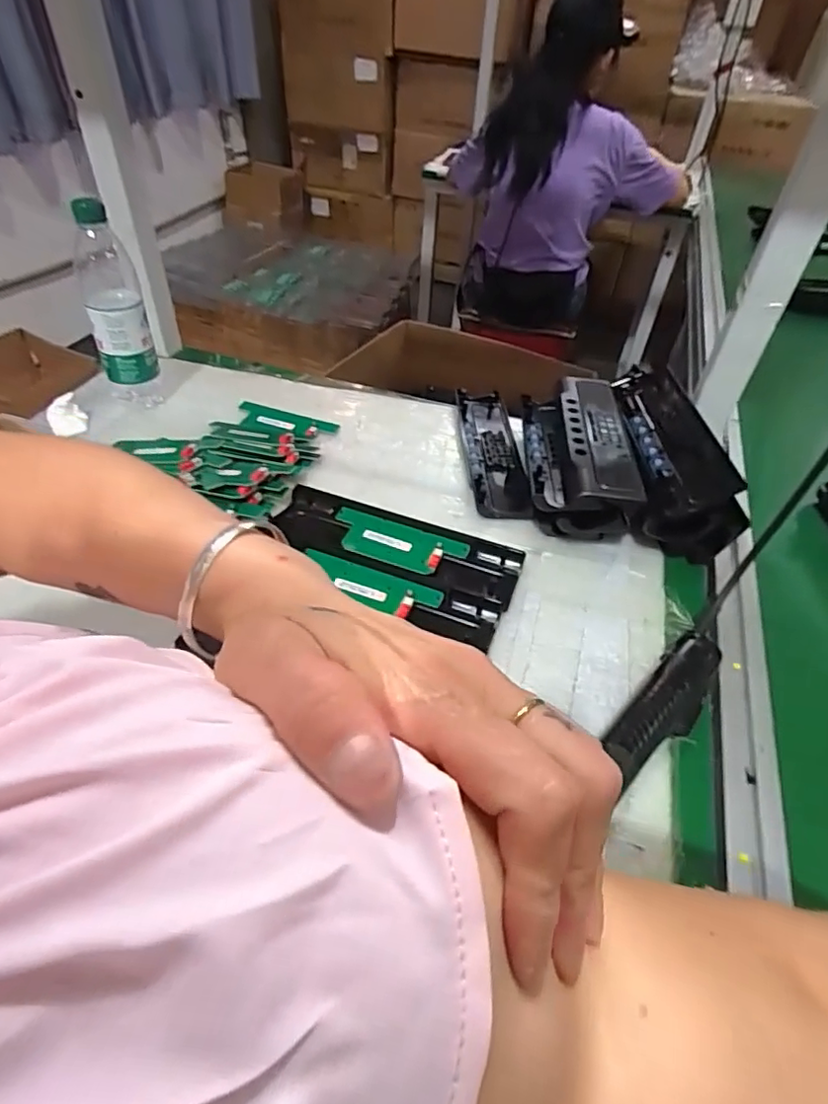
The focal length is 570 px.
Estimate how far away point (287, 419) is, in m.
0.723
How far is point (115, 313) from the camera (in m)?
0.643
